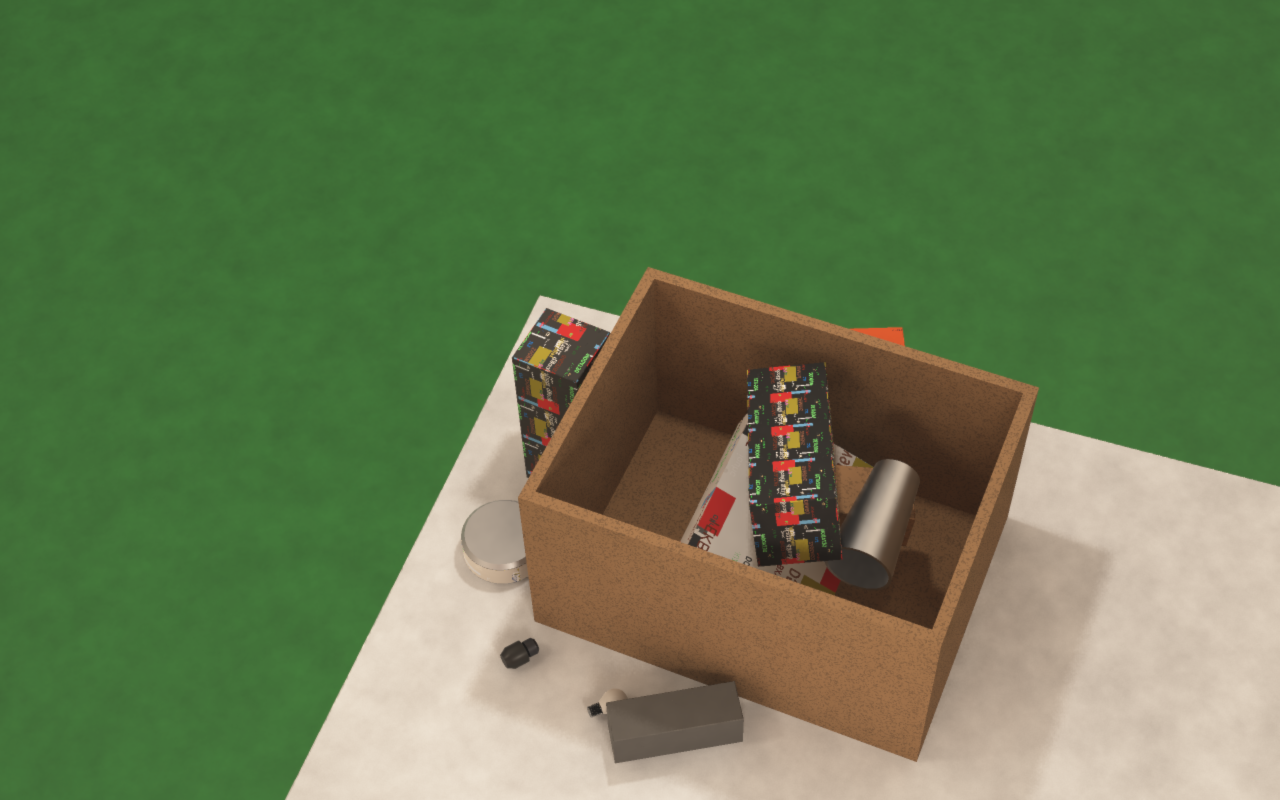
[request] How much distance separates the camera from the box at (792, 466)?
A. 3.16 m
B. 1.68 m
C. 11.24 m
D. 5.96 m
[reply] B. 1.68 m
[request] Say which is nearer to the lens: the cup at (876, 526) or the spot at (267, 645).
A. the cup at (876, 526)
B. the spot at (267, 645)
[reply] A. the cup at (876, 526)
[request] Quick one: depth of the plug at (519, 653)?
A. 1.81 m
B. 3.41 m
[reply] A. 1.81 m
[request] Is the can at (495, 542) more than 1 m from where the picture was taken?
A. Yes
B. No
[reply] A. Yes
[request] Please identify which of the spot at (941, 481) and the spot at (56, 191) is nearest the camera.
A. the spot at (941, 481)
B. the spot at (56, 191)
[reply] A. the spot at (941, 481)
